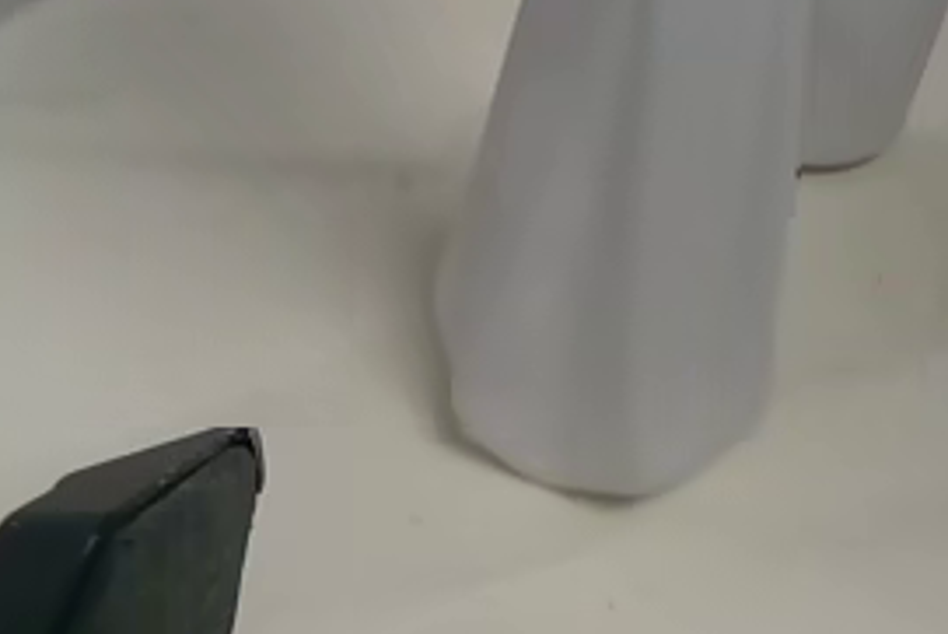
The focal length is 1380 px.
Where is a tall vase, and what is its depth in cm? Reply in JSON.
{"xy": [613, 267], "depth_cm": 25.8}
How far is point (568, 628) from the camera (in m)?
0.279
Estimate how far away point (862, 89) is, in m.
0.369
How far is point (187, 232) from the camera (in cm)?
34.1
